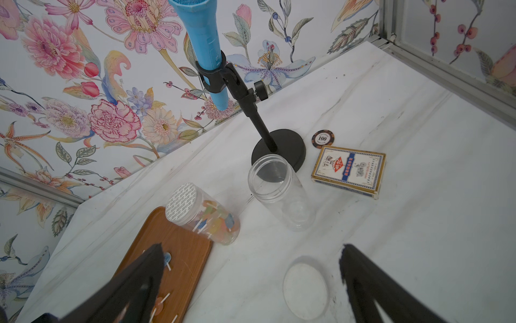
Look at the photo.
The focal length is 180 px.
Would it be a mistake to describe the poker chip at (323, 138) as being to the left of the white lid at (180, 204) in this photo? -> yes
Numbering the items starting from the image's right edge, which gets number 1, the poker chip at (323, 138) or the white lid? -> the poker chip
